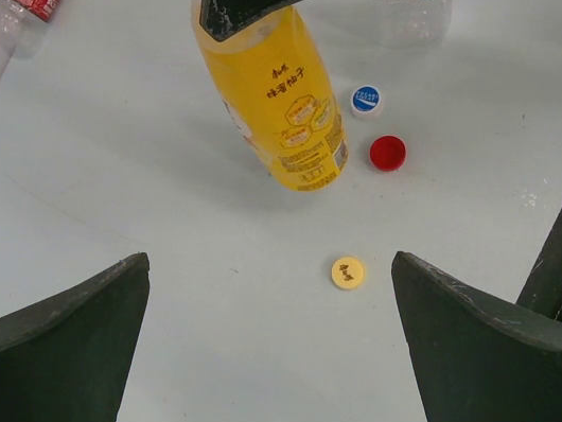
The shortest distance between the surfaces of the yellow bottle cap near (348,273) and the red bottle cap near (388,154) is 8.3 cm.
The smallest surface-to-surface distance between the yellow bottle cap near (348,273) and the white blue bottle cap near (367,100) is 13.4 cm.
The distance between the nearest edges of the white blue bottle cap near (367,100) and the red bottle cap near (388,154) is 2.4 cm.
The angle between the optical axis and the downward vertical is 21 degrees.
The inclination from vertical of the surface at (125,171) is 90 degrees.
